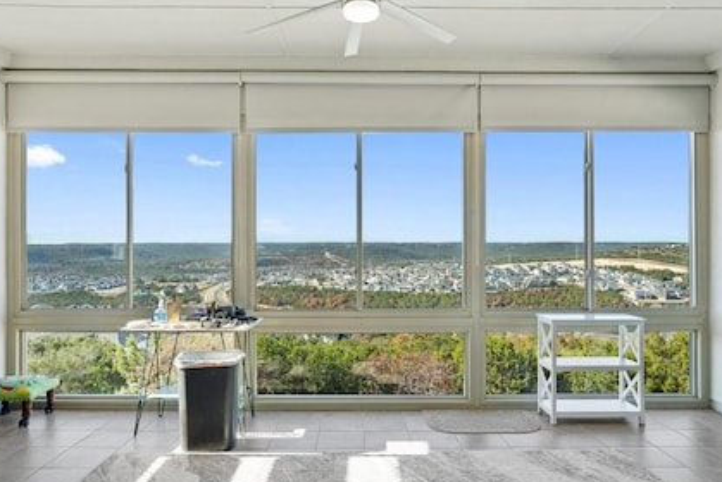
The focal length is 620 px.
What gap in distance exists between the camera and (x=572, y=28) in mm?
4141

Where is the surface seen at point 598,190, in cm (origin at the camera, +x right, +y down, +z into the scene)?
(187, -40, 490)

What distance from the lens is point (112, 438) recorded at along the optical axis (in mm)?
4070

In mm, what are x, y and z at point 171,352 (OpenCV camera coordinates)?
(-1480, 866, 4858)

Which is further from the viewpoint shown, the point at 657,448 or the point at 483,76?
the point at 483,76

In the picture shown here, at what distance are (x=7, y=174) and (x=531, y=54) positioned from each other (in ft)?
13.5

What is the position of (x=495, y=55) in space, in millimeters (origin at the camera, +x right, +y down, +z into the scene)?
(1013, -1398, 4699)

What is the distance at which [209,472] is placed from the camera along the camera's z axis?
3444 millimetres

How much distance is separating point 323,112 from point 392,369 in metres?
2.06

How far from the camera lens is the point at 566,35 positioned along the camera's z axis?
428 cm

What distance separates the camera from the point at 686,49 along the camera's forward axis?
4572 mm

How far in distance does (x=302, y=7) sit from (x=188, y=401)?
8.24 ft

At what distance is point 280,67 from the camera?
4.69m

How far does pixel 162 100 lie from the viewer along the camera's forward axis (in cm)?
473

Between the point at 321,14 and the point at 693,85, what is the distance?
9.55 ft

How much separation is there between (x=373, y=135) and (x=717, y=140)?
2616 mm

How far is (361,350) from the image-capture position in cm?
487

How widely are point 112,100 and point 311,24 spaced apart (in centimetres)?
173

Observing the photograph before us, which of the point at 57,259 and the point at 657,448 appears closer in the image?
the point at 657,448

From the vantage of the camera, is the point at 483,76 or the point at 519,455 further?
the point at 483,76

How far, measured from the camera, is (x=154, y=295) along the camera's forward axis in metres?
4.88
